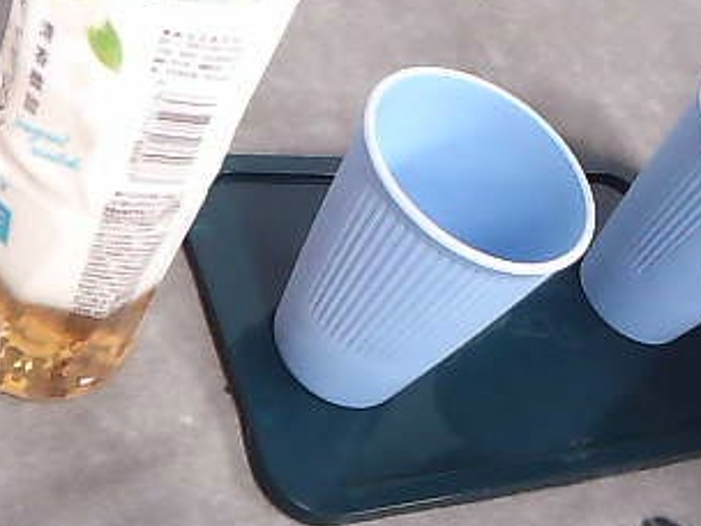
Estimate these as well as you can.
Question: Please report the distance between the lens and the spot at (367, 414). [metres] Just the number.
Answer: 0.406

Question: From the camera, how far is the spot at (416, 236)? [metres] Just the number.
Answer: 0.317

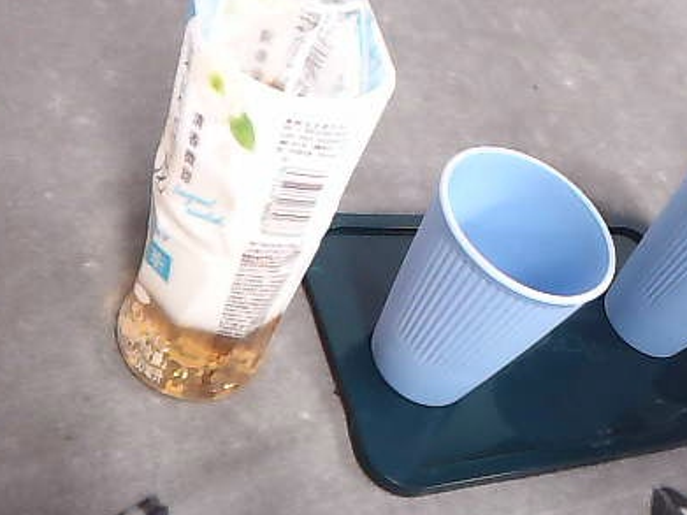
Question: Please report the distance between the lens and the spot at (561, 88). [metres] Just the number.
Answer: 0.642

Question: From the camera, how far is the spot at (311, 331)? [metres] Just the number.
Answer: 0.411

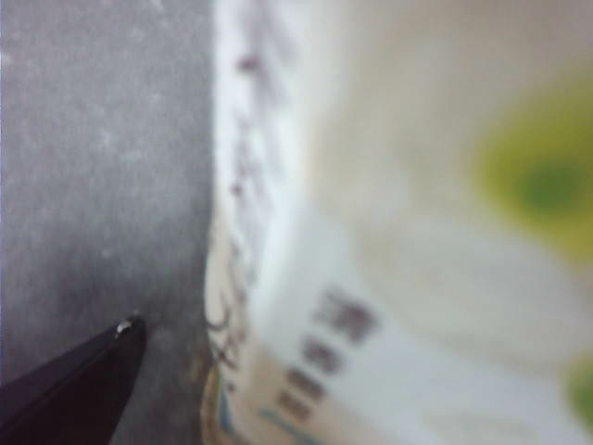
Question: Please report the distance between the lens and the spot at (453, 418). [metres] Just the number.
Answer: 0.098

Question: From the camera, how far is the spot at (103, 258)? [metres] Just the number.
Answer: 0.195

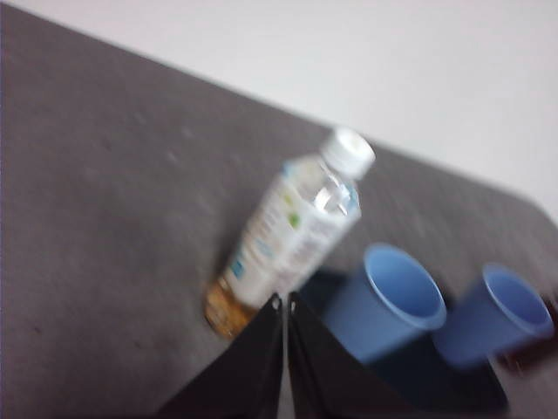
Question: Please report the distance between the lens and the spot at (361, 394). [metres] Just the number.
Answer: 0.071

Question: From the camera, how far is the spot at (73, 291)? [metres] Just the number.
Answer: 0.339

